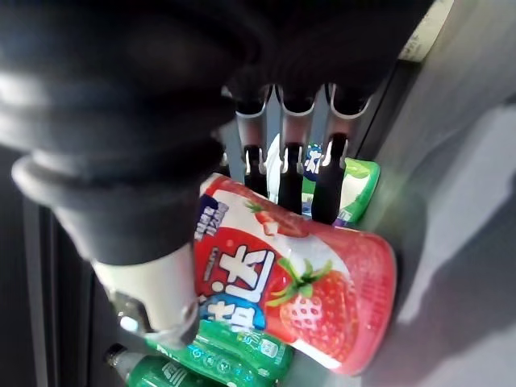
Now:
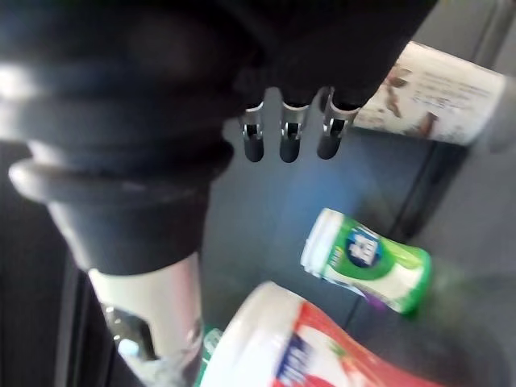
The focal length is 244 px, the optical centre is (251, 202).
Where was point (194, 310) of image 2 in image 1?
moved
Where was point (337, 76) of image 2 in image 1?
on the gripper
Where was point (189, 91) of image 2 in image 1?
on the gripper
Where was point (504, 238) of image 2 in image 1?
[439, 121]
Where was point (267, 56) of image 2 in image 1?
on the gripper
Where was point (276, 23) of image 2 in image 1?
on the gripper
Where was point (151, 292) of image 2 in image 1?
on the gripper
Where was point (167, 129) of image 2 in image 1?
on the gripper
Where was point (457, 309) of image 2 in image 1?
[396, 200]
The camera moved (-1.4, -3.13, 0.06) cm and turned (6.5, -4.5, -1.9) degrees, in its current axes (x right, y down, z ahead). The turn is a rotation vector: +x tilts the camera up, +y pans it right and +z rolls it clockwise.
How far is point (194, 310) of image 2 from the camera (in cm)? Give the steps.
Same point in image 1: it moved, so can't triangulate
Depth ≈ 8.0 cm
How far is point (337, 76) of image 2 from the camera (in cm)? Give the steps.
Same point in image 1: it moves with the camera, so can't triangulate
Depth ≈ 7.1 cm
